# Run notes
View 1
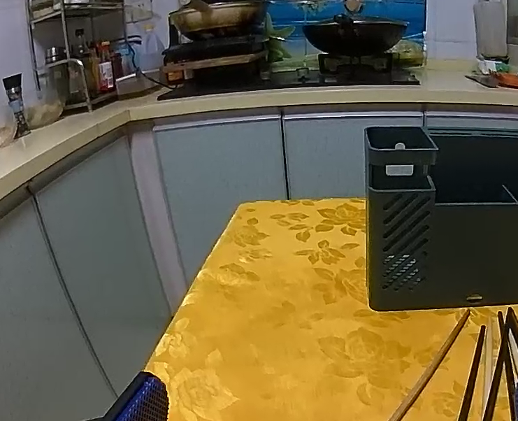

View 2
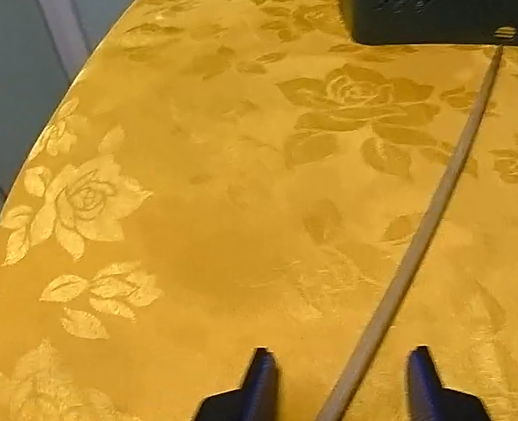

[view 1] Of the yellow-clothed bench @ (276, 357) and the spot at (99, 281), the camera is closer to the yellow-clothed bench @ (276, 357).
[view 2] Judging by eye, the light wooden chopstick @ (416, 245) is 15 centimeters from the camera.
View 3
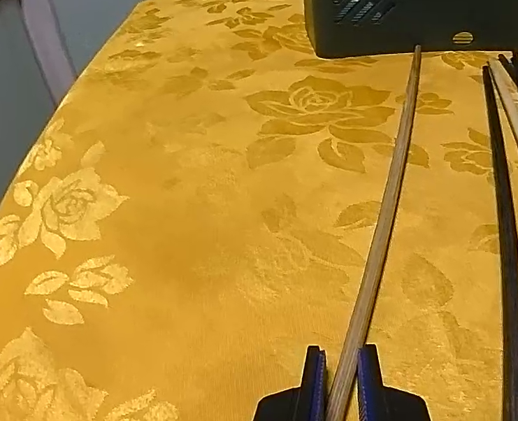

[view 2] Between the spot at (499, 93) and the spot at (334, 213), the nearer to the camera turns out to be the spot at (334, 213).
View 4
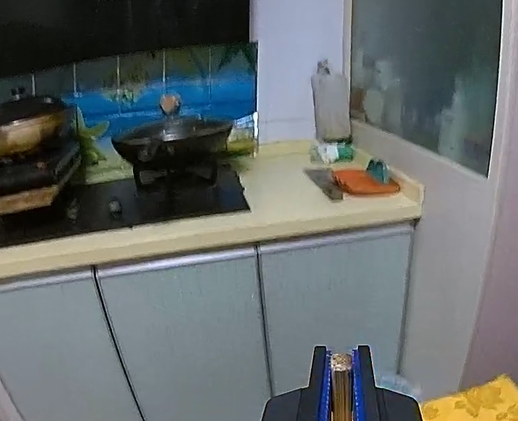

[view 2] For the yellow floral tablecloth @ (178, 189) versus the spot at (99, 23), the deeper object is the spot at (99, 23).
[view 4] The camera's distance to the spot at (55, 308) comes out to 89 centimeters.
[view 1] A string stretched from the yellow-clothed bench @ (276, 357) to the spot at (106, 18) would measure 157 centimeters.
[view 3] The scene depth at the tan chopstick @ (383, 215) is 17 centimeters.
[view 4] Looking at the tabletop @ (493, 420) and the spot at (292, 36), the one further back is the spot at (292, 36).
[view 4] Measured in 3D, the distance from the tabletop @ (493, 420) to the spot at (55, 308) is 89 centimeters.
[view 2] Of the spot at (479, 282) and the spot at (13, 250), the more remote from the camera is the spot at (13, 250).
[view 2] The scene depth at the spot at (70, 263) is 17 centimeters.
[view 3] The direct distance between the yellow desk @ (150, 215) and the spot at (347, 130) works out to 10 centimeters.
